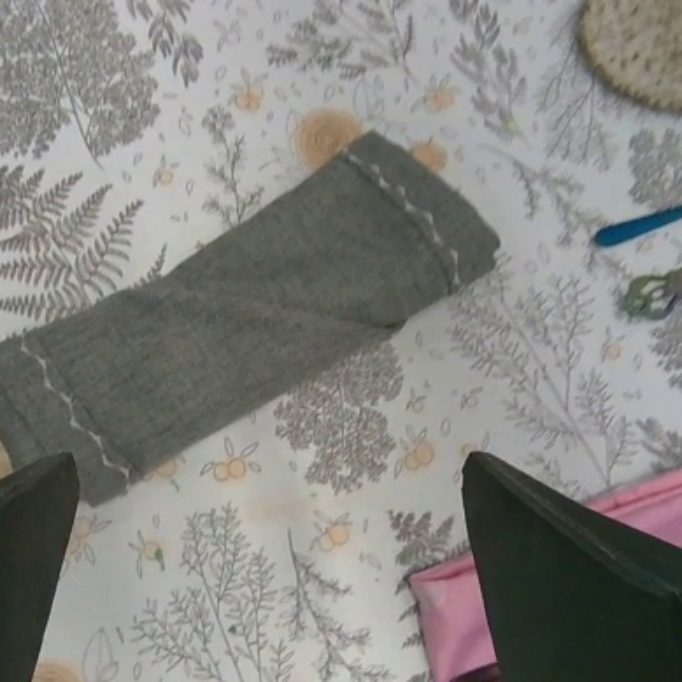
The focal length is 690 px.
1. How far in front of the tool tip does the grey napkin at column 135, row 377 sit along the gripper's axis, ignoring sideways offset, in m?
0.129 meters
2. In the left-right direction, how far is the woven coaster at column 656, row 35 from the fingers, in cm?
22.1 centimeters right
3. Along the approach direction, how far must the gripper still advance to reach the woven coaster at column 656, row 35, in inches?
12.9 inches
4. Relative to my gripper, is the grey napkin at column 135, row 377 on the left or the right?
left
